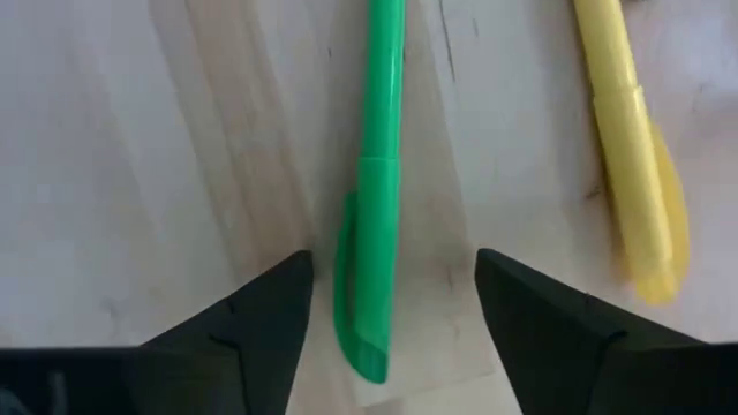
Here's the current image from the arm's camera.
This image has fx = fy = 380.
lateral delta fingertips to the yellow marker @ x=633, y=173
Just about 6.2 cm to the right.
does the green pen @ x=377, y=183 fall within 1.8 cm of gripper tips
No.
